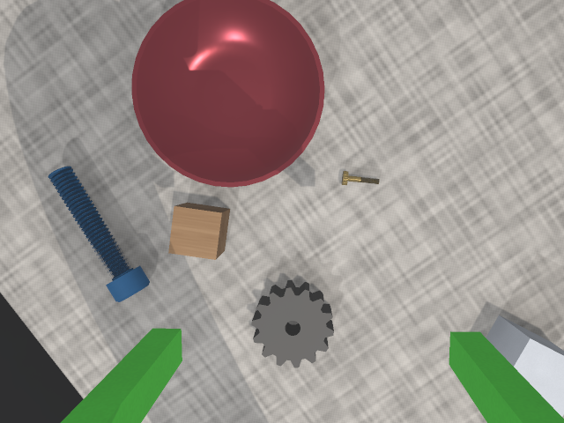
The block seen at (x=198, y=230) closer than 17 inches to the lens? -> Yep.
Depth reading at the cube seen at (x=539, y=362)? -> Roughly 10.2 inches.
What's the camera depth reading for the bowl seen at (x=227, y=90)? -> Roughly 11.6 inches.
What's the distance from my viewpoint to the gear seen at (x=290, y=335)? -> Roughly 11.4 inches.
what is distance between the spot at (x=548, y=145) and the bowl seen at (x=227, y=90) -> Roughly 8.8 inches.
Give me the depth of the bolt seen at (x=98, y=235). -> Roughly 11.6 inches.
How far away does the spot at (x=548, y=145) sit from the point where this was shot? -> Roughly 11.4 inches.
